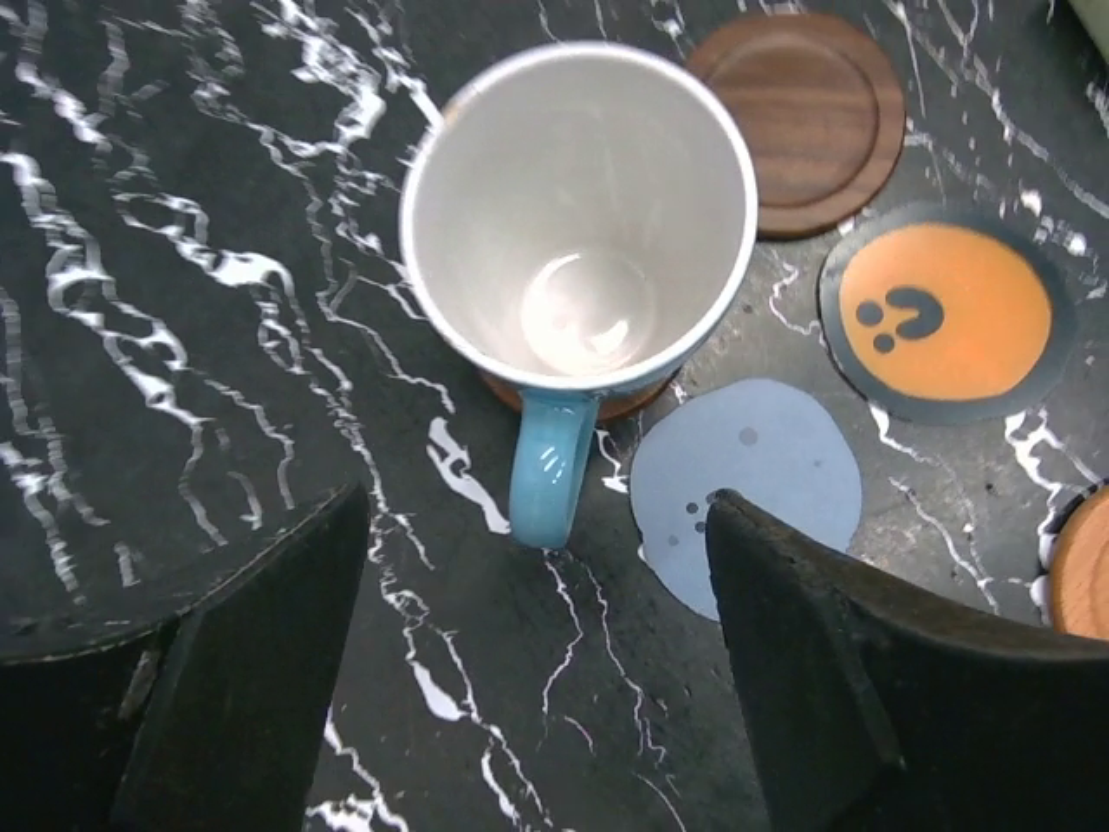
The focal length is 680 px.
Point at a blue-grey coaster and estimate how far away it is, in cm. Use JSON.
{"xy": [756, 437], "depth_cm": 25.1}
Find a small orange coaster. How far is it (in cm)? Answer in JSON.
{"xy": [1080, 567], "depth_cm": 23.1}
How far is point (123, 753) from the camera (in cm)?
6.6
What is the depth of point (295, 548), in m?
0.110
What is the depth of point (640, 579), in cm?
25.3
